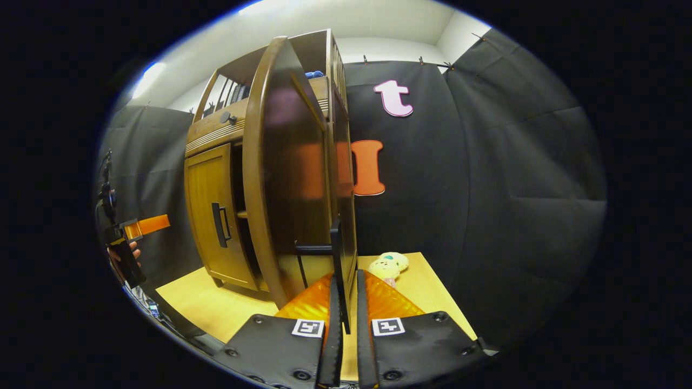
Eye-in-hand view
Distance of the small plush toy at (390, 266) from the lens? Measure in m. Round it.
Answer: 0.64 m.
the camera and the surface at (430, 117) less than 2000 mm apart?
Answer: Yes.
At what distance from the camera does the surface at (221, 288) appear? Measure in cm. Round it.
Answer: 50 cm.
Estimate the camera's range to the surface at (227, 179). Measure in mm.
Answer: 399 mm.
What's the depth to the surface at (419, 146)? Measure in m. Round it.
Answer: 0.85 m.
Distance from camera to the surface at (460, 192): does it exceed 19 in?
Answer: Yes.
